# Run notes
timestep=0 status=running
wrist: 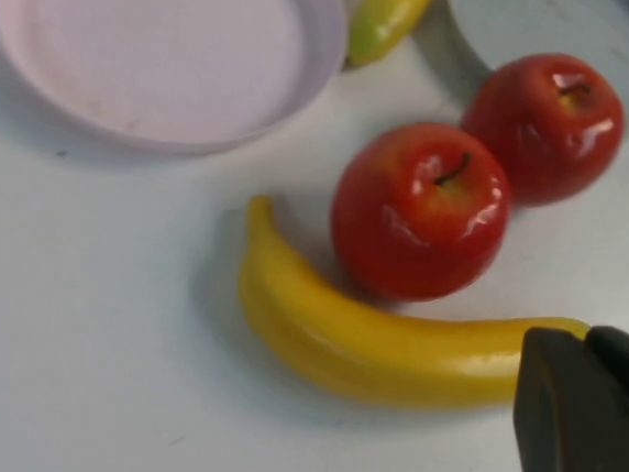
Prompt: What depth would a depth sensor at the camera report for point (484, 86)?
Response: 34.7 cm.

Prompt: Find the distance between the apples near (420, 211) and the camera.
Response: 26.9 cm.

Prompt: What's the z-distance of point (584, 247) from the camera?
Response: 36.6 cm.

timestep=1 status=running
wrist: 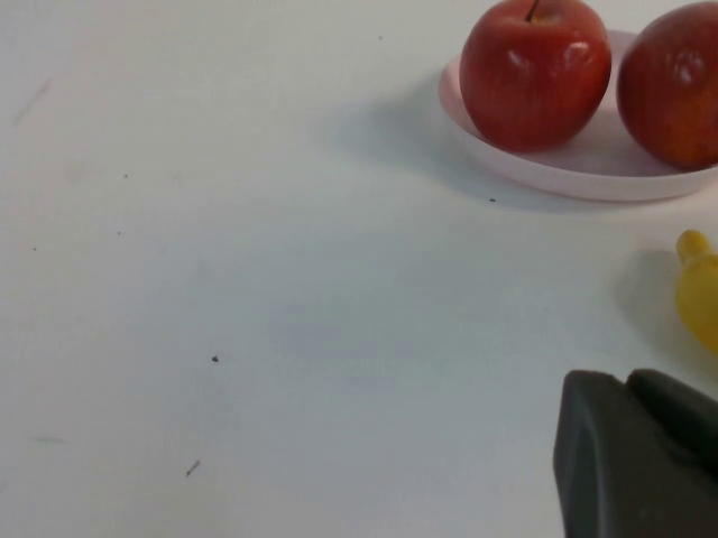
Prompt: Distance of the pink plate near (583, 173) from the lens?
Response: 37.2 cm.

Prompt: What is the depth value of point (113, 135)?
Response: 43.1 cm.

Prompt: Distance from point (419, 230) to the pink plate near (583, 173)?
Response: 10.1 cm.

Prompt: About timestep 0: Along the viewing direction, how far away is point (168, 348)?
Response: 28.7 cm.

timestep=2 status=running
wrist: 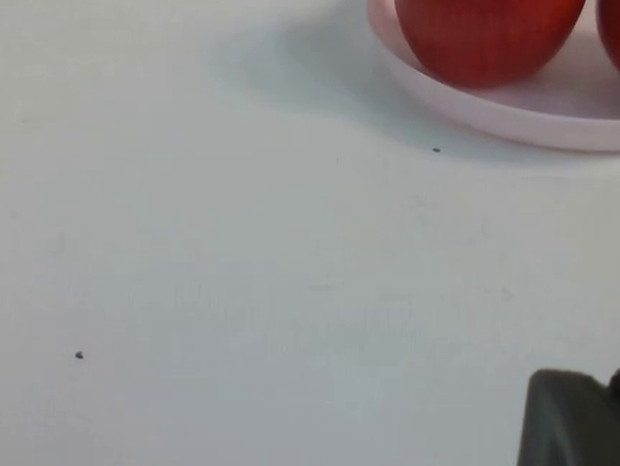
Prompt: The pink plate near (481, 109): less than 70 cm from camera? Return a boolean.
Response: True

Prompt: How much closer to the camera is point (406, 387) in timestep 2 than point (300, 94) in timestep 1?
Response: 19.1 cm.

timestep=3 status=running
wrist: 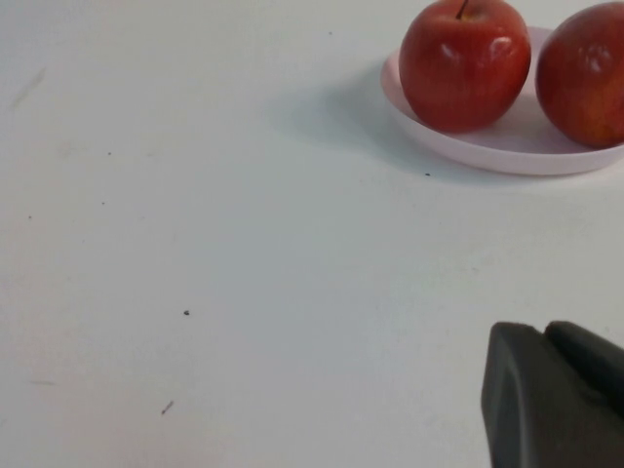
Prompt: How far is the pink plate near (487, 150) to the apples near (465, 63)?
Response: 5.1 cm.

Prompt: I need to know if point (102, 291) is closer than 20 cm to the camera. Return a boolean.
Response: False

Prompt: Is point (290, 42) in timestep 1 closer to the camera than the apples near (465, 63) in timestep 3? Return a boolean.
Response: False

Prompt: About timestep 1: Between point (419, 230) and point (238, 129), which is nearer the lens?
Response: Point (419, 230).

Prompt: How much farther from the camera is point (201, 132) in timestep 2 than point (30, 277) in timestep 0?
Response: 8.9 cm.

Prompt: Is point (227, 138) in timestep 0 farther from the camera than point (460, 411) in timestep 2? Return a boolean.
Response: True

